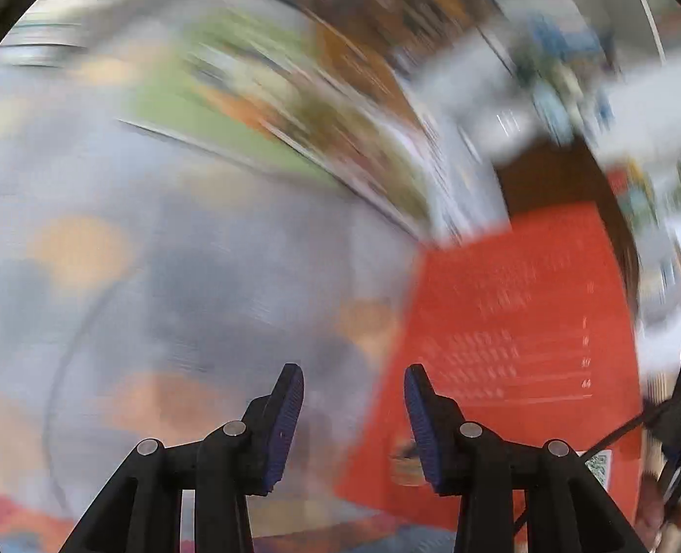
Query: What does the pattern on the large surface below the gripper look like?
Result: It has blurry orange and tan patches on a grey-blue background.
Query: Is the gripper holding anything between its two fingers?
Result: No, the gripper's fingers are apart with nothing gripped between them.
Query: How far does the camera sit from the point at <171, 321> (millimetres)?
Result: approx. 127 mm
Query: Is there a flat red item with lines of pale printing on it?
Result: Yes, a flat red item with lines of pale printing is on the right side.
